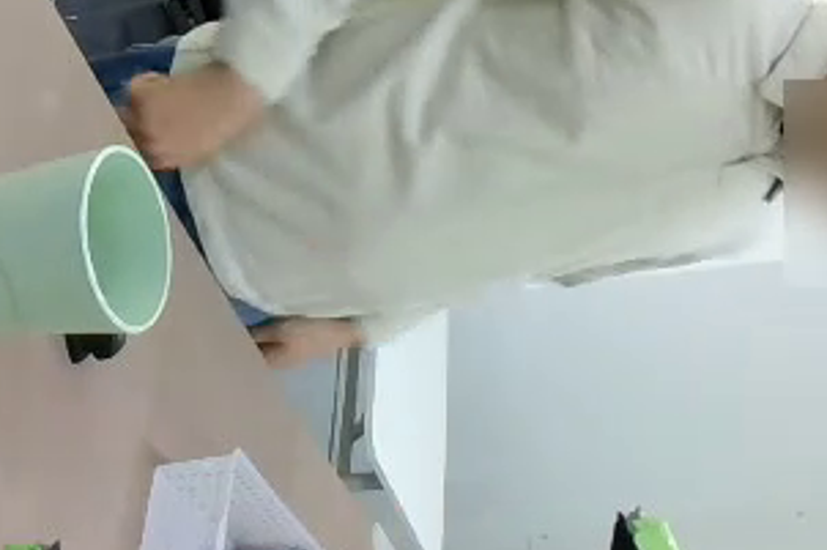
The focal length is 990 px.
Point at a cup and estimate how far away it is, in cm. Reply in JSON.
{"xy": [4, 247], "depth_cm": 43.2}
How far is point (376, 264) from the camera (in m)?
1.018
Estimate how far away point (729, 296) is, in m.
2.523
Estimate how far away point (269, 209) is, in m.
1.012
